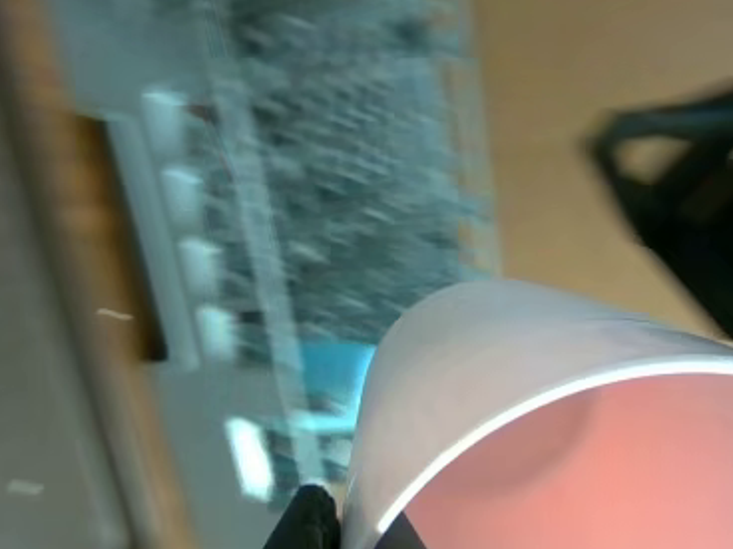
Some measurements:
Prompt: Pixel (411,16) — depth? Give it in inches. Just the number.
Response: 28.3

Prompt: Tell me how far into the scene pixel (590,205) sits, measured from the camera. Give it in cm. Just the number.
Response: 86.2

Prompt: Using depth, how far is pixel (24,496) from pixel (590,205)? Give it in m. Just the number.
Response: 0.747

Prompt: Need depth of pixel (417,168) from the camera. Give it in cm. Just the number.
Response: 78.6

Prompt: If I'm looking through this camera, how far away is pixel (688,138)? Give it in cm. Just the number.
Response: 22.8

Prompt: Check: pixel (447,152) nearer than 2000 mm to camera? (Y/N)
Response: Y

